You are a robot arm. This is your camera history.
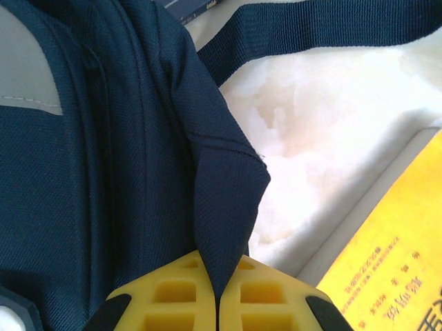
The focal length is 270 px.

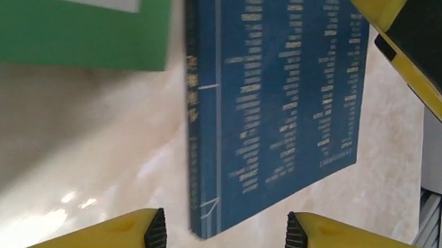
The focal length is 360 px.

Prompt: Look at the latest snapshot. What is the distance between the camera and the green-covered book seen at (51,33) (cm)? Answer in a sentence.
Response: The z-distance from the camera to the green-covered book seen at (51,33) is 9.0 centimetres.

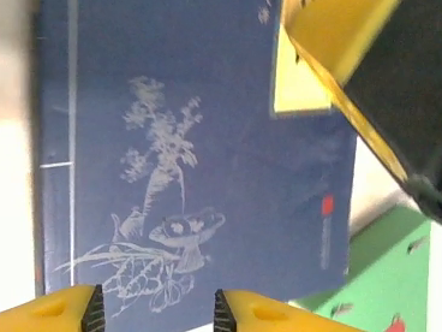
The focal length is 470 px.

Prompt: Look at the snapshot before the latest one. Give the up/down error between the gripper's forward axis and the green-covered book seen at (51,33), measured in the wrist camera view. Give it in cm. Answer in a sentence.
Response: To line the gripper up with the green-covered book seen at (51,33) in its own frame, it must move 4.7 centimetres up.

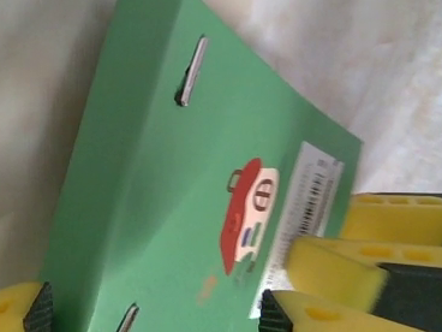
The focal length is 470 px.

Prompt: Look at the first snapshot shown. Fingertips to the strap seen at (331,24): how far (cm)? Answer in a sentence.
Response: From the fingertips, the distance to the strap seen at (331,24) comes to 12.4 centimetres.

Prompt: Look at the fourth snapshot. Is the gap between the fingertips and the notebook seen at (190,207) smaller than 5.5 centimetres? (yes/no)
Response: Yes.

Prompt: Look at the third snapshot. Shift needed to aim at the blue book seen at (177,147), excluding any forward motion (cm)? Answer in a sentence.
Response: You point straight at the blue book seen at (177,147) after moving 0.5 centimetres to the right and 0.3 centimetres up.

